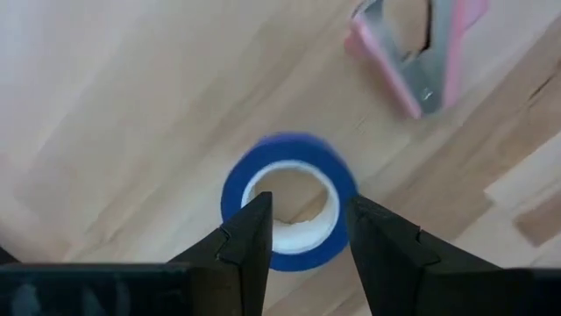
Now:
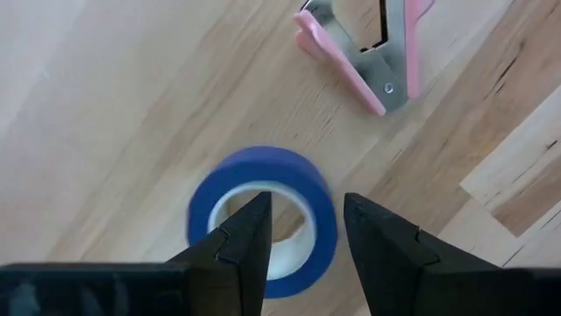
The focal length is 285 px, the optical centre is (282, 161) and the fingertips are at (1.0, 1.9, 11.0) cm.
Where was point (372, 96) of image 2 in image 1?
[409, 100]
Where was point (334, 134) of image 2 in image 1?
[368, 131]
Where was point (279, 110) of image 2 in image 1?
[320, 104]
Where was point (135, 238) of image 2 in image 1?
[174, 210]
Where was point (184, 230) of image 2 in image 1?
[219, 205]
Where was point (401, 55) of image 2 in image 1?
[442, 64]
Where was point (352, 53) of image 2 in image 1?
[396, 58]
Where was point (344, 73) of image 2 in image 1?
[385, 76]
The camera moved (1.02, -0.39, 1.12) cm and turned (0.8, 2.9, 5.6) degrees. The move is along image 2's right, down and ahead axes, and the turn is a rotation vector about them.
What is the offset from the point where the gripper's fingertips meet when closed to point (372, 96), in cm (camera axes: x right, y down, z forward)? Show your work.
In image 1: (409, 100)
Lens distortion: small
Without the rotation = (409, 100) rotated by (-0.8, -2.9, -5.6) degrees = (386, 94)
Shift in x = 386 - 372 = 14 px
Pixels from centre = 386 - 282 = 104 px
Depth = (focal length * move right - pixels from centre * move ahead) / shift = (285 * 1.02 - 104 * 1.12) / 14 = (290.7 - 116.48) / 14 = 174.22 / 14 = 12.4 cm
Right of the camera = (x - centre x) * depth / focal length = (372 - 282) * 12.4 / 285 = 3.9 cm
Down from the camera = (y - centre y) * depth / focal length = (96 - 161) * 12.4 / 285 = -2.8 cm
From the fingertips = (right, down, depth) - fingertips = (3.9, -2.8, 12.4) - (1.0, 1.9, 11.0) = (2.9, -4.7, 1.4) cm
Is that point where the fingertips would close? no
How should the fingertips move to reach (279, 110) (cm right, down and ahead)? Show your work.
In image 1: (320, 104)
Lens distortion: small
Without the rotation = (320, 104) rotated by (-0.8, -2.9, -5.6) degrees = (300, 106)
Shift in x = 300 - 279 = 21 px
Pixels from centre = 300 - 282 = 18 px
Depth = (focal length * move right - pixels from centre * move ahead) / shift = (285 * 1.02 - 18 * 1.12) / 21 = (290.7 - 20.16) / 21 = 270.54 / 21 = 12.9 cm
Right of the camera = (x - centre x) * depth / focal length = (279 - 282) * 12.9 / 285 = -0.1 cm
Down from the camera = (y - centre y) * depth / focal length = (110 - 161) * 12.9 / 285 = -2.3 cm
From the fingertips = (right, down, depth) - fingertips = (-0.1, -2.3, 12.9) - (1.0, 1.9, 11.0) = (-1.1, -4.2, 1.9) cm
Is that point where the fingertips would close? no
